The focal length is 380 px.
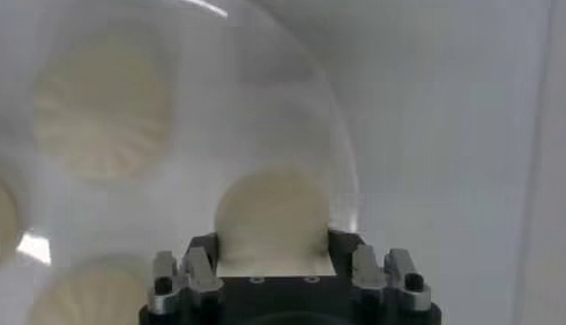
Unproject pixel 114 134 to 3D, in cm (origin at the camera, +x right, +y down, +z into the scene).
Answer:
(-10.8, -1.8, 23.8)

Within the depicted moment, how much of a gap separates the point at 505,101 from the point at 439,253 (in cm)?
13.5

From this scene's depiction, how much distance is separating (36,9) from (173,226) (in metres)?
0.153

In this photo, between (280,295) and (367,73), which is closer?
(280,295)

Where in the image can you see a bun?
[273, 211]

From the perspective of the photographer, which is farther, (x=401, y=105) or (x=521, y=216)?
(x=521, y=216)

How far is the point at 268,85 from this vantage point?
0.805 ft

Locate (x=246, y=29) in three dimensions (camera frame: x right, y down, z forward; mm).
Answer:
(-23, -82, 234)

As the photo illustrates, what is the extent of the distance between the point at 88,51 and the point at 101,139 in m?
0.056

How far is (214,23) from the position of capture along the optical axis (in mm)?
227

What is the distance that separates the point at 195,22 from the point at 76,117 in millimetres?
100

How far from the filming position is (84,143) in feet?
0.792

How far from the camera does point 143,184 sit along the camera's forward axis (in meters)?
0.252

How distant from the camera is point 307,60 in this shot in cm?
25.2

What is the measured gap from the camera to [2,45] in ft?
0.648

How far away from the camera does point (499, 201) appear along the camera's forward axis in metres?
0.329

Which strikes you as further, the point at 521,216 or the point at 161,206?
the point at 521,216

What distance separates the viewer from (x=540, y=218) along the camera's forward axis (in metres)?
0.346
